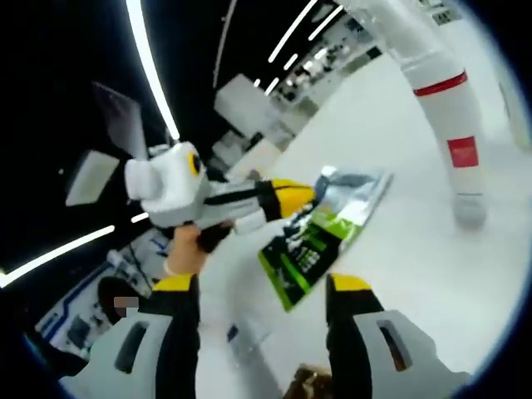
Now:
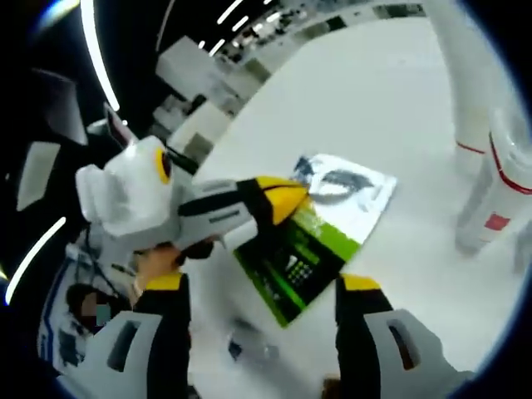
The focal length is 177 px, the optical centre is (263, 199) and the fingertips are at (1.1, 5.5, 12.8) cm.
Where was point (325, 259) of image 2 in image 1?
[330, 244]
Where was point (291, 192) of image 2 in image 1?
[300, 192]
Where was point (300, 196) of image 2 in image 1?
[310, 197]
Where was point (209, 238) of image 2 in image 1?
[224, 222]
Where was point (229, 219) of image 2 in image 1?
[243, 208]
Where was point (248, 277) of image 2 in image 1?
[263, 269]
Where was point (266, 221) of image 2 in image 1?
[274, 213]
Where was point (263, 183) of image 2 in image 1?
[276, 184]
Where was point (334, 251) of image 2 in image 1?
[338, 237]
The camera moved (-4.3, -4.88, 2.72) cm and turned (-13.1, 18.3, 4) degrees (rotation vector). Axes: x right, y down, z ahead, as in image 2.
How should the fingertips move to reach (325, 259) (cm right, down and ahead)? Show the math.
Match in image 1: (330, 244)
Lens distortion: small
Corrected for the turn = (330, 244) rotated by (13.1, -18.3, -4) degrees = (271, 198)
Parallax in y = 198 - 259 = -61 px
Pixels from centre = 198 - 199 = -1 px
Depth = (focal length · move down - pixels from centre · move ahead) / parallax = (177 · (-4.88) - (-1) · 2.72) / (-61) = (-863.76 - (-2.72)) / (-61) = -861.04 / (-61) = 14.1 cm
Right of the camera ≈ 5.4 cm
Down from the camera ≈ 5.2 cm
Offset = (right, down, depth) - fingertips = (5.4, 5.2, 14.1) - (1.1, 5.5, 12.8) = (4.3, -0.3, 1.3) cm
Between the fingers? maybe
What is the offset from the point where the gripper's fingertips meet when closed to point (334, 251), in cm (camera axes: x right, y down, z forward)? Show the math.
Match in image 1: (338, 237)
Lens distortion: small
Corrected for the turn = (338, 237) rotated by (13.1, -18.3, -4) degrees = (277, 191)
Parallax in y = 191 - 251 = -60 px
Pixels from centre = 191 - 199 = -8 px
Depth = (focal length · move down - pixels from centre · move ahead) / parallax = (177 · (-4.88) - (-8) · 2.72) / (-60) = (-863.76 - (-21.76)) / (-60) = -842 / (-60) = 14.0 cm
Right of the camera ≈ 6.1 cm
Down from the camera ≈ 4.5 cm
Offset = (right, down, depth) - fingertips = (6.1, 4.5, 14.0) - (1.1, 5.5, 12.8) = (5.0, -1.0, 1.2) cm
Between the fingers? maybe
